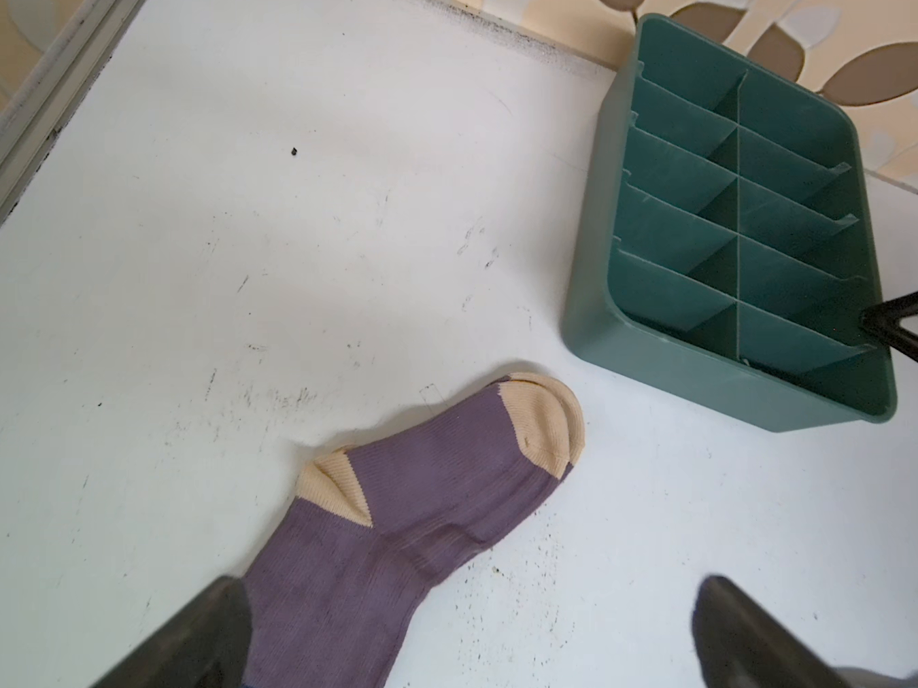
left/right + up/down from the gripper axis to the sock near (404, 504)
left by 1.6 inches; down by 4.7 inches
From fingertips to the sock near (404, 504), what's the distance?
roughly 7.7 inches
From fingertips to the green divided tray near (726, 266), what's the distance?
roughly 14.0 inches
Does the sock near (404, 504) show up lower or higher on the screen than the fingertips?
higher
